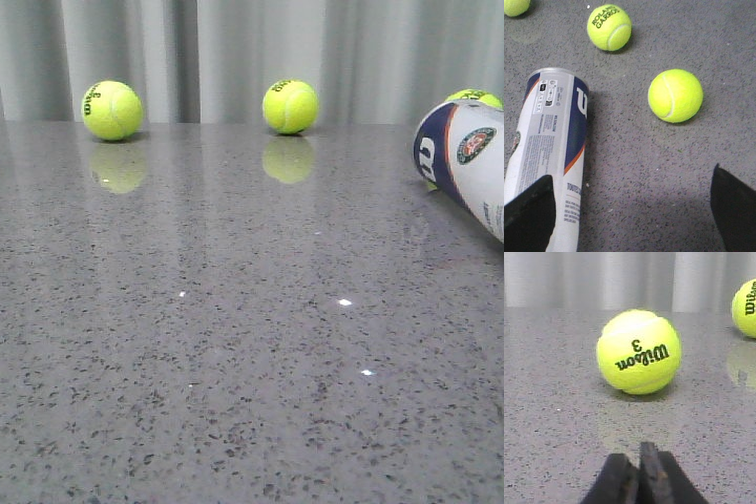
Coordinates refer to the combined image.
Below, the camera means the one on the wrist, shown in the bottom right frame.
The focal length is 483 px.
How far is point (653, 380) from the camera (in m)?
0.373
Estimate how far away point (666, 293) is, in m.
0.675
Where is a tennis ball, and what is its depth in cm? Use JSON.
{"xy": [638, 352], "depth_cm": 36.3}
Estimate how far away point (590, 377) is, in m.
0.429
